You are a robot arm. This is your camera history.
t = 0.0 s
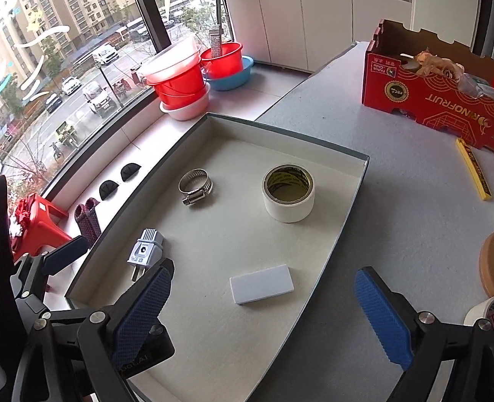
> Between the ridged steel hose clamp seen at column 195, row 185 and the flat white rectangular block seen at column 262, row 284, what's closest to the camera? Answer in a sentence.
The flat white rectangular block is closest.
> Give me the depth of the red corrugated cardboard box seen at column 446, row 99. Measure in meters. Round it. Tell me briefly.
Estimated at 0.20 metres.
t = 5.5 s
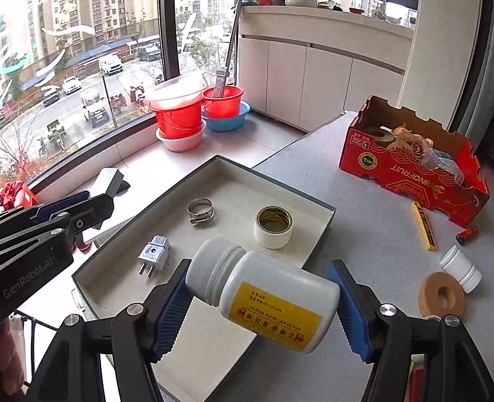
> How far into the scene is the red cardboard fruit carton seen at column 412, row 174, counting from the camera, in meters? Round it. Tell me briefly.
Approximately 0.31 metres.
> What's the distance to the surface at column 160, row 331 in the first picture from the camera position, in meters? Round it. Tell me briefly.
0.10 metres, roughly.
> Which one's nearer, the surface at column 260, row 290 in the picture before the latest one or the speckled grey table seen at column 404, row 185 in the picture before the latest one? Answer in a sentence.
The surface at column 260, row 290 in the picture before the latest one is closer.
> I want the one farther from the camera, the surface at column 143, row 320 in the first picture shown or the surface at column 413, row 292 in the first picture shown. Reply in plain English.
Farther: the surface at column 413, row 292 in the first picture shown
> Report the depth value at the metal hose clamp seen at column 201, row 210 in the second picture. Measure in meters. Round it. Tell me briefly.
Roughly 0.32 metres from the viewpoint.
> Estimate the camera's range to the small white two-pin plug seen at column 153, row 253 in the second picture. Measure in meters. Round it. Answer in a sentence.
Its depth is about 0.26 metres.
